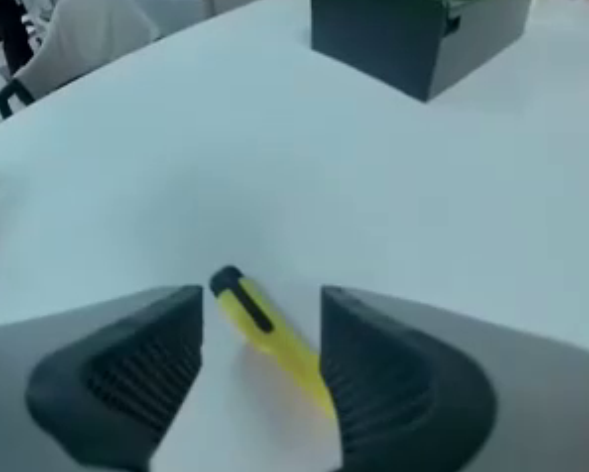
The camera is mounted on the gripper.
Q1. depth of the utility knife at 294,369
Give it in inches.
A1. 4.8in

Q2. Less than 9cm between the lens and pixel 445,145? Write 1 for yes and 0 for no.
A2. 0

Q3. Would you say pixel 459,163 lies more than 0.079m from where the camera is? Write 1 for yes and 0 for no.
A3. 1

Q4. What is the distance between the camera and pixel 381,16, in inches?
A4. 7.2in

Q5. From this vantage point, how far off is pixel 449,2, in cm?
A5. 14.8cm

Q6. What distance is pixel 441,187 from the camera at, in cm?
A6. 16.9cm

